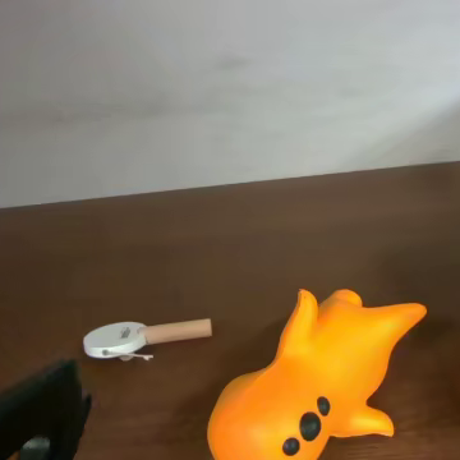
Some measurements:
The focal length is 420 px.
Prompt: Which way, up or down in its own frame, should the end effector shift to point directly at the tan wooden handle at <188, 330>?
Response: down

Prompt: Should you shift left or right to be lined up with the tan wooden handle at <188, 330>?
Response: left

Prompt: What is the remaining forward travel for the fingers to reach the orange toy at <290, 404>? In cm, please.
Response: 8.2

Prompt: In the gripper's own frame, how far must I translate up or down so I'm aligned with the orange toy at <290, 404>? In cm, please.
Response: down by 10.2

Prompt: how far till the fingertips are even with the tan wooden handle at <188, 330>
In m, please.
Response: 0.199

